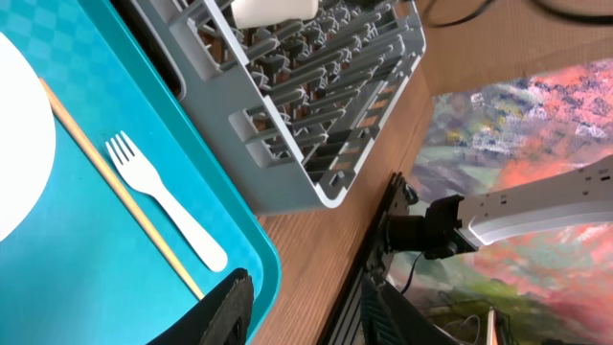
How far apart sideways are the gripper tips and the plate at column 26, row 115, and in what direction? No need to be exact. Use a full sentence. Compared with the fingertips, the plate sits off to the side by 19 cm left.
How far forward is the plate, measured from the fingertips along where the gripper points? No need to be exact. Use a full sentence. Along where the gripper points, the separation between its tips and the plate is 13 cm.
